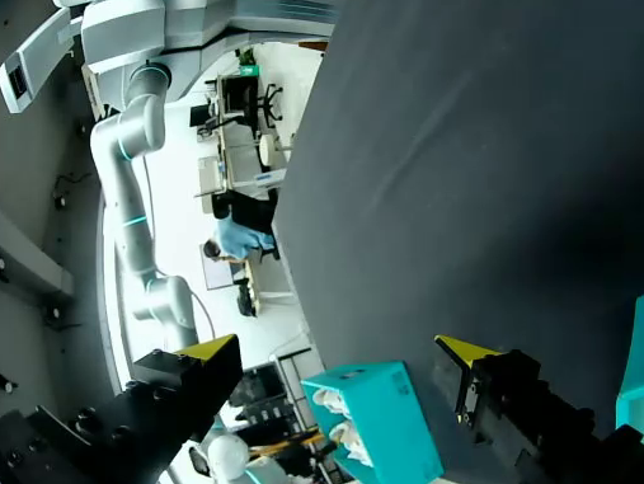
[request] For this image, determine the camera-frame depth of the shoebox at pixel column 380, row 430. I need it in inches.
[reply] 16 inches
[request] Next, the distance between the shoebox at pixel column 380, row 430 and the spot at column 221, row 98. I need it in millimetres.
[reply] 4504 millimetres
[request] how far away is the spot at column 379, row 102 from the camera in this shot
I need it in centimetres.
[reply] 39 centimetres
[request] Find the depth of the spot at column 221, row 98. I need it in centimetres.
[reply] 363 centimetres
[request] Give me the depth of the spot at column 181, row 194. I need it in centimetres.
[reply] 351 centimetres
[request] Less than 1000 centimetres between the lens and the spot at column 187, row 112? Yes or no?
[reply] yes
